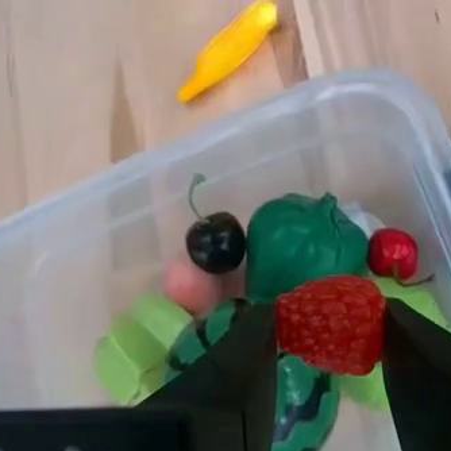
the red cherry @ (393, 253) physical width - 0.017 m
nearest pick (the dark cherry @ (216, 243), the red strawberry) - The red strawberry
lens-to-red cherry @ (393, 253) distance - 0.154 m
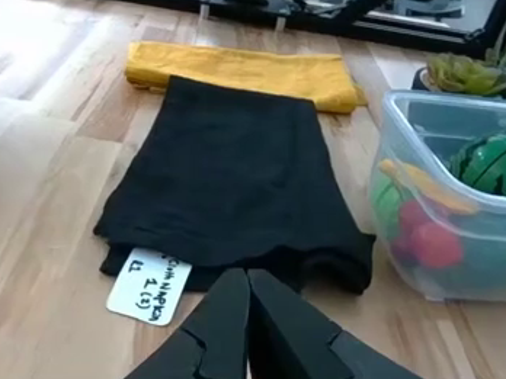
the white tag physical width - 0.036 m
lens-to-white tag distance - 0.254 m
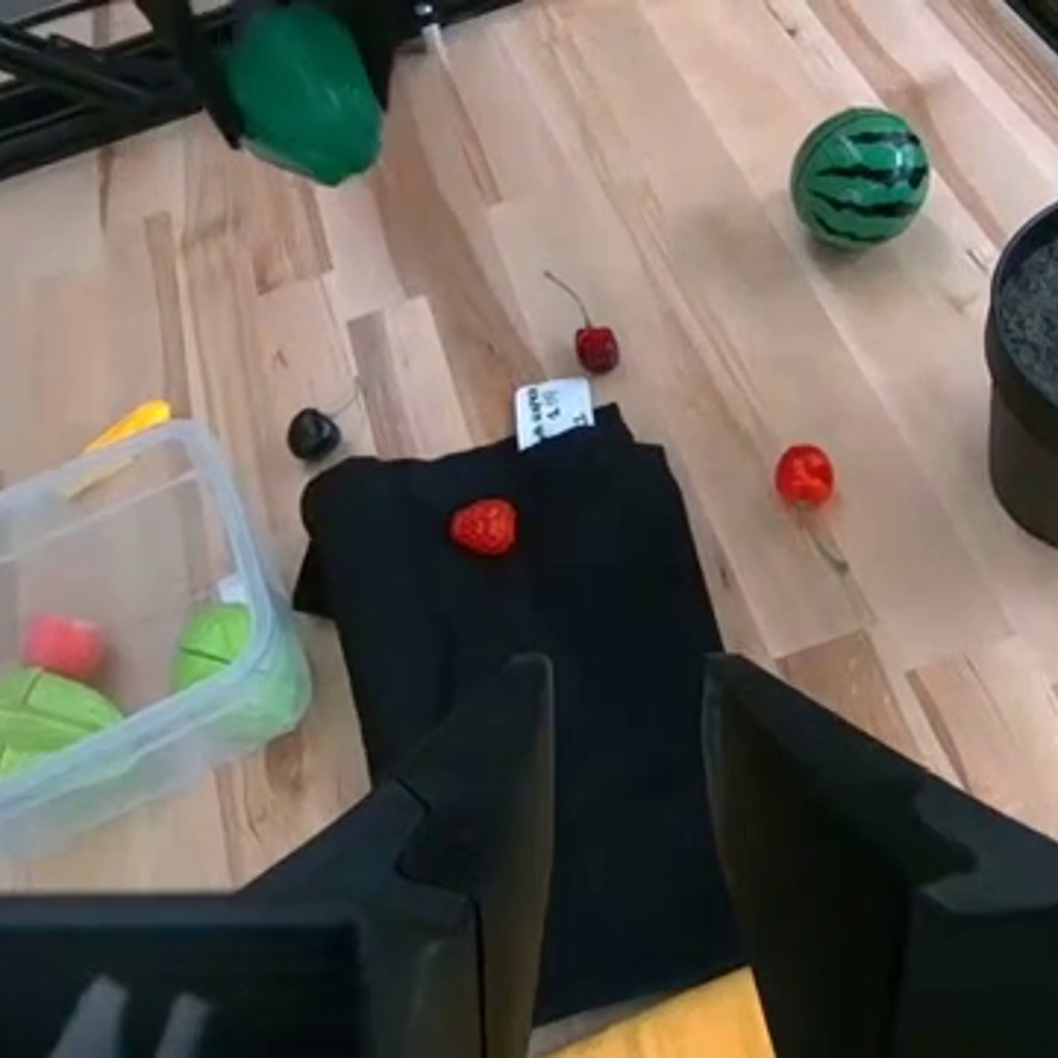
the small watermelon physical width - 0.061 m
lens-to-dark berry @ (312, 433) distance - 0.449 m
